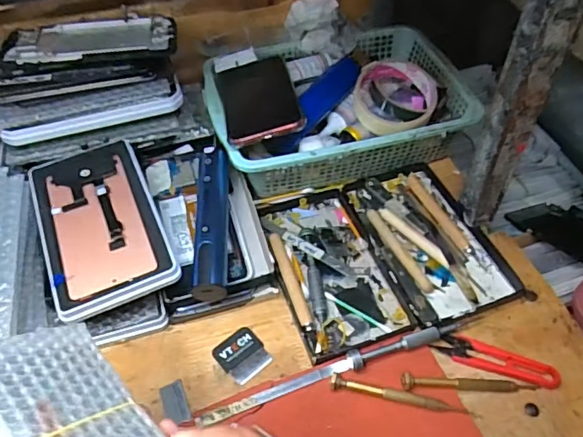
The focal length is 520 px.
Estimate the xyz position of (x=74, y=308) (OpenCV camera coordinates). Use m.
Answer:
(-0.172, 0.071, 0.414)

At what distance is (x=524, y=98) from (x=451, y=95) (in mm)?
159

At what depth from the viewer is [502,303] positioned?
466 millimetres

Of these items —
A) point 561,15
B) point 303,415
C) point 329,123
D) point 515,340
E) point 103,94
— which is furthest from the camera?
point 329,123

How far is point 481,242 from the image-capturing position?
0.505 meters

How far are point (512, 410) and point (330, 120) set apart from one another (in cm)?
32.5

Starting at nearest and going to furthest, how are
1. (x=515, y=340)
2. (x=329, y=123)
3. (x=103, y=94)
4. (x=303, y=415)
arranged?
(x=303, y=415) → (x=515, y=340) → (x=103, y=94) → (x=329, y=123)

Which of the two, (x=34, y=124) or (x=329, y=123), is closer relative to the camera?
(x=34, y=124)

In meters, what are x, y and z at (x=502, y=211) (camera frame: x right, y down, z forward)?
(0.263, -0.009, 0.650)

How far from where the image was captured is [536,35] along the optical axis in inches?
14.62

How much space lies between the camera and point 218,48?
0.584m

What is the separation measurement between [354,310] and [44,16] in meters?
0.408

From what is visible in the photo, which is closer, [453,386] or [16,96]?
[453,386]

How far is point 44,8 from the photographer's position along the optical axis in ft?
1.645

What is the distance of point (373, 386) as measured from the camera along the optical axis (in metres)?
0.415

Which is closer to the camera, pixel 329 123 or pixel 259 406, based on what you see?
pixel 259 406

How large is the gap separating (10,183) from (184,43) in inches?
9.68

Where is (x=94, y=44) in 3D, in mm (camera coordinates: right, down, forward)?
(-181, -161, 479)

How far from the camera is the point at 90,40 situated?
48.0cm

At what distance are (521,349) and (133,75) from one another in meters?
0.426

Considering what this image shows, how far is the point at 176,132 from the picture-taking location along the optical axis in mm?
549

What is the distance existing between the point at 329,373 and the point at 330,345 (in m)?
0.028

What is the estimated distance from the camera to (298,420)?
1.321ft
